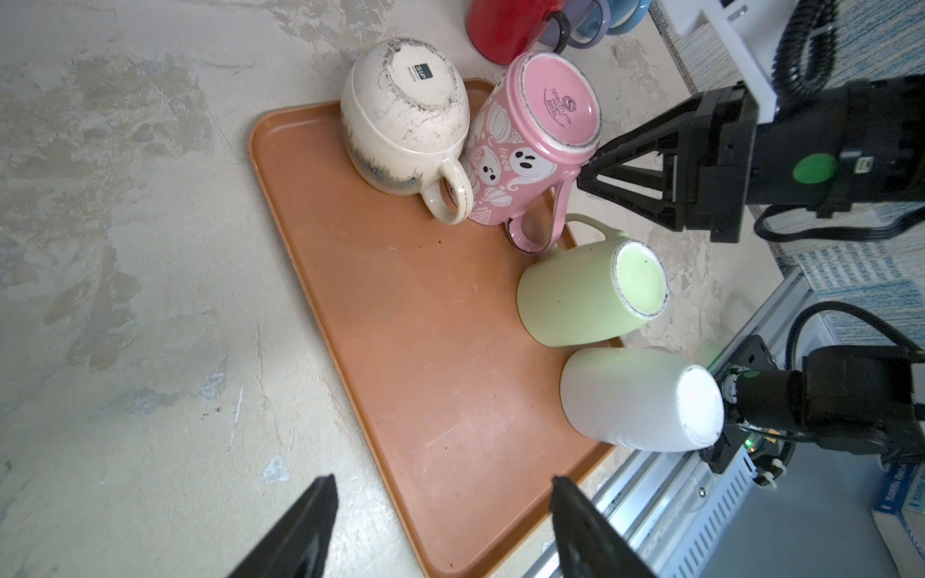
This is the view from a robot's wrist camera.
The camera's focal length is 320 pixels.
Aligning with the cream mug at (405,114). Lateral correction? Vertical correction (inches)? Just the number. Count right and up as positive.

(-0.9, +3.2)

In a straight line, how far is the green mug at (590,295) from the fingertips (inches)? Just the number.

7.6

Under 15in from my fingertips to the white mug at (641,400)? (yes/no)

Yes

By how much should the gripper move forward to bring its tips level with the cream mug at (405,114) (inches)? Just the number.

7.1

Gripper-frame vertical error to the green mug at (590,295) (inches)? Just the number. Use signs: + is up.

-1.3

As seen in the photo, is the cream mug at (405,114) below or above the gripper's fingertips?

Above

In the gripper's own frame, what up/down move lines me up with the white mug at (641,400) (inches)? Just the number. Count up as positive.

-4.0

